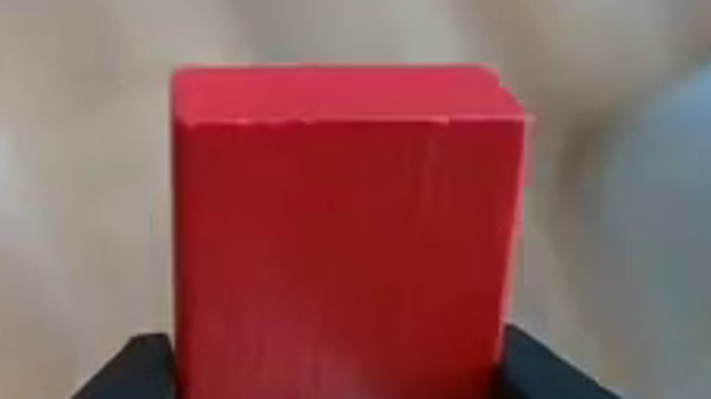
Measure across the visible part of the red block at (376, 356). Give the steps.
Real size ≈ 2.9 cm
Edges: (176, 356), (497, 356)
Size in pixels = 497 - 176 = 321 px
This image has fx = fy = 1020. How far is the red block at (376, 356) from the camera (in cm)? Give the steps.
Distance from the camera = focal length × real size / size in pixels = 1020 × 2.9 / 321 = 9.2 cm
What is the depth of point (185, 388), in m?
0.092
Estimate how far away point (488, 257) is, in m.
0.086
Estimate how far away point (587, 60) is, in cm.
22.1
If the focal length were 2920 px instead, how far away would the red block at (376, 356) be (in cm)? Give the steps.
Distance from the camera = focal length × real size / size in pixels = 2920 × 2.9 / 321 = 26.4 cm
